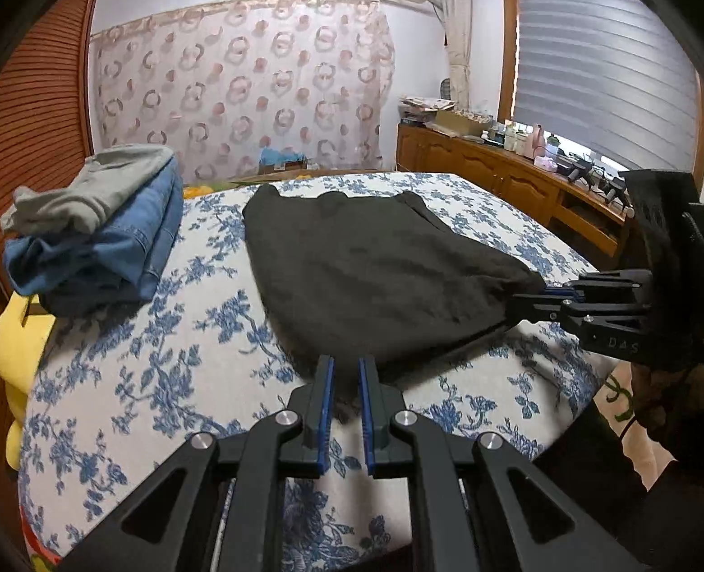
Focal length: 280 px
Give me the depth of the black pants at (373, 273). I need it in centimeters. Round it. 23 cm
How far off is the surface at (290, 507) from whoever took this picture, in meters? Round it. 0.10 m
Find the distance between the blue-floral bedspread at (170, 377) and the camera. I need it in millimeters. 146 mm
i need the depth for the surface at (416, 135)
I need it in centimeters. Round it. 190 cm
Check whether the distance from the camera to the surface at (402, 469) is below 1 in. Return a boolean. false
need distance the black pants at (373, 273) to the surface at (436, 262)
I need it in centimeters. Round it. 6 cm
